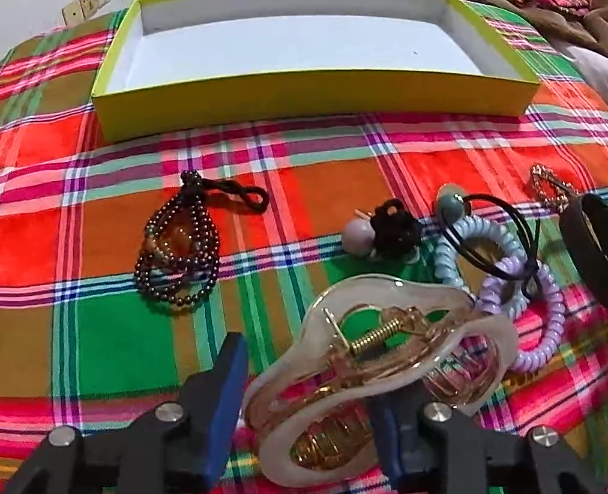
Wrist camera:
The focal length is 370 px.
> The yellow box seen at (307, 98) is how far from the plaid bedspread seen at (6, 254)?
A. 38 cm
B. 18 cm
B
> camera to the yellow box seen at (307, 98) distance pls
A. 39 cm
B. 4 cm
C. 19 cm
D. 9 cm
C
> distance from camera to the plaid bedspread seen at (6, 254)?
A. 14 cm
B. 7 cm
A
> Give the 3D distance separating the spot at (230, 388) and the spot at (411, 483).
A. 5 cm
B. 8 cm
A
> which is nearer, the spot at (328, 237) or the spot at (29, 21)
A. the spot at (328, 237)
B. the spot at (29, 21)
A
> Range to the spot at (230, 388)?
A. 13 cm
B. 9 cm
B
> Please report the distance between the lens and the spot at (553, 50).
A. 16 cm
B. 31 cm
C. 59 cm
B
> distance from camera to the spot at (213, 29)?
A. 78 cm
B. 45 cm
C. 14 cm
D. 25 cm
D
